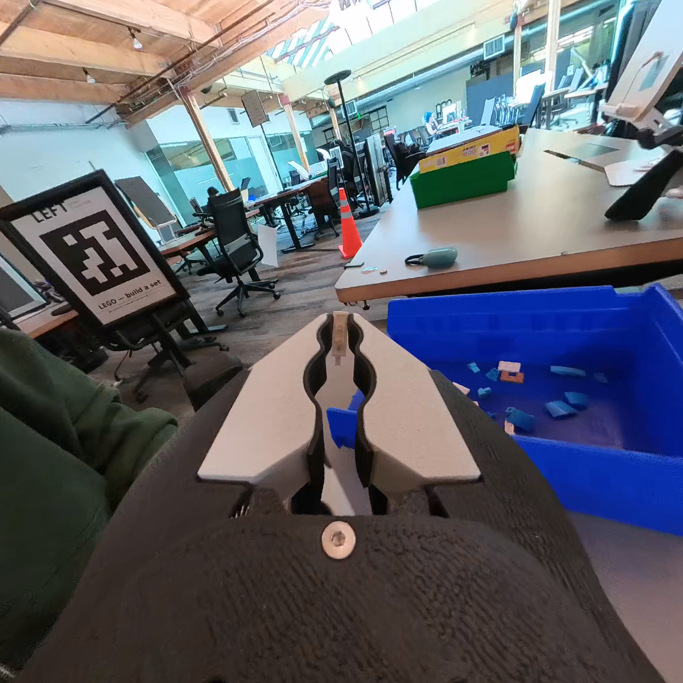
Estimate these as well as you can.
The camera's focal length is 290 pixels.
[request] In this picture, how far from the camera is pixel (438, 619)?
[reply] 4.1 cm.
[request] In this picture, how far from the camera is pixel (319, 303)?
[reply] 251.0 cm.
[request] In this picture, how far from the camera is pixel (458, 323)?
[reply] 38.7 cm.
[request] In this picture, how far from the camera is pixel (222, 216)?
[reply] 235.6 cm.
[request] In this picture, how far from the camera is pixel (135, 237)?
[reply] 67.2 cm.
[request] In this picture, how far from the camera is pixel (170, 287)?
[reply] 73.7 cm.
